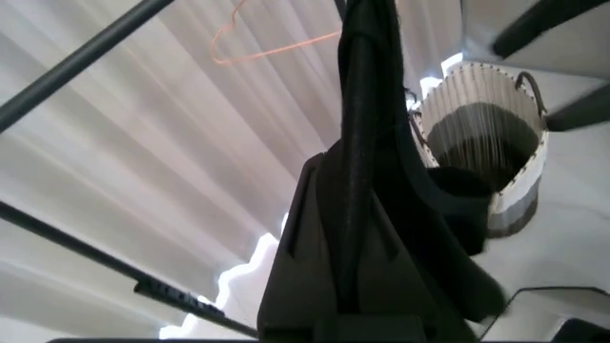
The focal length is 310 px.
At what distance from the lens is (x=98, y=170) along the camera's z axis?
3.227ft

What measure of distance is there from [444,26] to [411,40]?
0.238 metres

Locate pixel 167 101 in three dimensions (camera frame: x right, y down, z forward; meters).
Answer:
(-0.445, -0.237, 1.008)

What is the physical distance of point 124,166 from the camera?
1.024 m

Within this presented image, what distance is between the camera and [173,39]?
93.7 cm

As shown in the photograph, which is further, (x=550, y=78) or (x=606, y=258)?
(x=550, y=78)

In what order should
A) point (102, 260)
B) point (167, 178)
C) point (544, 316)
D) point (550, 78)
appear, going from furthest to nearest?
point (550, 78)
point (167, 178)
point (544, 316)
point (102, 260)

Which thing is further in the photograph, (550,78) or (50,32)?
(550,78)

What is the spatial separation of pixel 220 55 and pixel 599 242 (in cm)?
136.4

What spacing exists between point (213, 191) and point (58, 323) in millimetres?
736

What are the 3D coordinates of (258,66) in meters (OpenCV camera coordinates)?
(-0.163, -0.395, 1.131)

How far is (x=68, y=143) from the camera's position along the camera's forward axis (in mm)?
901

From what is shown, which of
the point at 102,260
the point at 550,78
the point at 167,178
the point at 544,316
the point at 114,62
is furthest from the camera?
the point at 550,78

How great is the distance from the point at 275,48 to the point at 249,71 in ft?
0.447

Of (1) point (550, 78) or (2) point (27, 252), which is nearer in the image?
(2) point (27, 252)

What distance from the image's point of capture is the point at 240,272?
1.468 meters

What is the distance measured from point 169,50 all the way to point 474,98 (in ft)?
3.435

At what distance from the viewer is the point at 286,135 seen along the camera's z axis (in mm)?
1343

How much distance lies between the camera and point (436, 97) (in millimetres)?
1053

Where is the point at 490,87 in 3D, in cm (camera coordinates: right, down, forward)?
(63.0, -29.2, 102.9)

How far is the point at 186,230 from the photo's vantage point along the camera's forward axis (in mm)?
1276

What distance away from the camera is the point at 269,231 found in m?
1.535

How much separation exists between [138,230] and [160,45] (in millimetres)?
669
